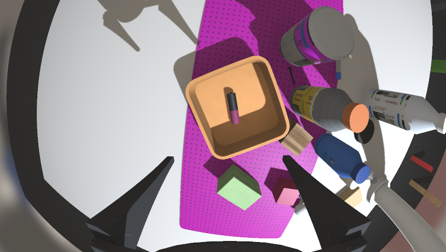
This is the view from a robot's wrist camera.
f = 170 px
Hey, which is nearer the camera, the can at (318, 38) or the tray at (251, 104)? Answer in a sentence. -> Comparing the can at (318, 38) with the tray at (251, 104), the nearer to the camera is the can.
Tell me the distance from the camera to point (368, 190). Answer in a sentence. -> The estimated depth of point (368, 190) from the camera is 32.9 cm.
Where along the depth axis is the battery at (233, 108), counting from the camera? Answer in a sentence. -> The estimated depth of the battery at (233, 108) from the camera is 26.8 cm.
the depth at point (330, 140)? Answer in a sentence. -> The depth at point (330, 140) is 25.8 cm.
